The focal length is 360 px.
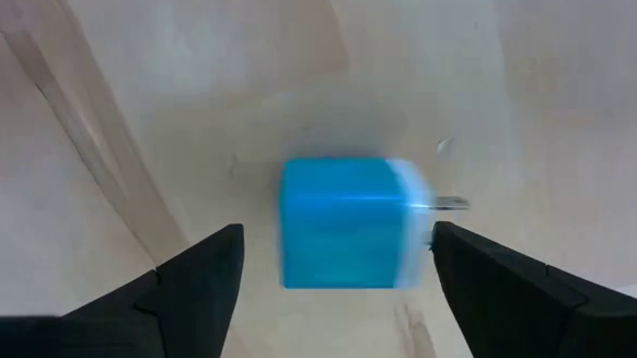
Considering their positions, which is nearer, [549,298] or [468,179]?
[549,298]

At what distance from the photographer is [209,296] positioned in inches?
3.03

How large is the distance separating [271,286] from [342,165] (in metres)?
0.061

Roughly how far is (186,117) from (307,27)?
48 mm

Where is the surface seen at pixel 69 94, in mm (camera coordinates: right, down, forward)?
(-81, -28, 114)

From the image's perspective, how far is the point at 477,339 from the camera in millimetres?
84

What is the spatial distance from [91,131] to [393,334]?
0.140 m

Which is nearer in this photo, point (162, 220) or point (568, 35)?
point (568, 35)

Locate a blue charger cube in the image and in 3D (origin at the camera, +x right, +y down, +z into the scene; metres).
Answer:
(340, 223), at (0.006, 0.012, 0.096)

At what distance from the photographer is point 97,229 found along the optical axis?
0.132 m

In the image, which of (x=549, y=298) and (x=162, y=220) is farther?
(x=162, y=220)

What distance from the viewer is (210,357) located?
0.260 feet

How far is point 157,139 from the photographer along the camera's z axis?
120 mm

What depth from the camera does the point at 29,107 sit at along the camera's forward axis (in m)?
0.116

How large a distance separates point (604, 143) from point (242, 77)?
0.404ft

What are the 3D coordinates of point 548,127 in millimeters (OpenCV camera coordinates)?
(77, -17, 119)

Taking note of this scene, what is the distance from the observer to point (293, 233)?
0.097 m

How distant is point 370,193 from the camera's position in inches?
3.76
